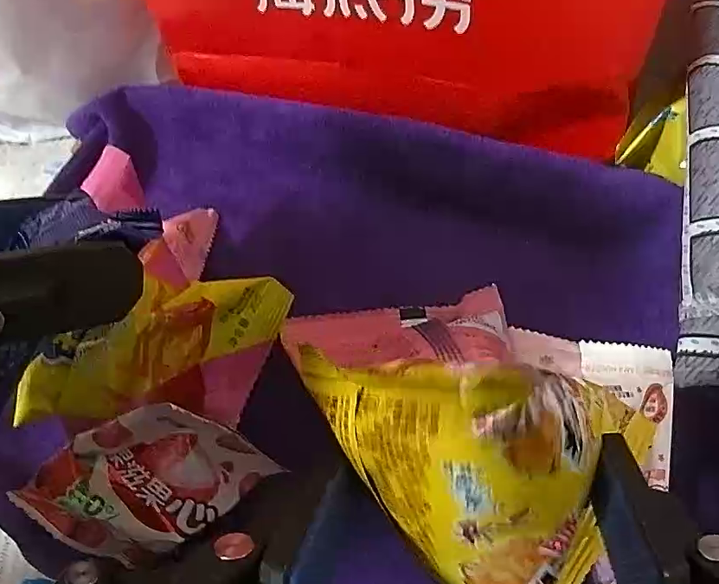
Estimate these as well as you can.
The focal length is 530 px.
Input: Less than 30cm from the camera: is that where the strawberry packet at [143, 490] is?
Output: Yes
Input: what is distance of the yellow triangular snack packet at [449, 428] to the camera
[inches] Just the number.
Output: 3.4
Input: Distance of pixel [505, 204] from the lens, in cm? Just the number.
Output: 20.5
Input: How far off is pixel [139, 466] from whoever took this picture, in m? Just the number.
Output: 0.144
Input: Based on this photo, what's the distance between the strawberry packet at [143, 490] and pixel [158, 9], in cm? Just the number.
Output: 21.0
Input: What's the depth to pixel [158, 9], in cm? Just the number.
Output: 22.1
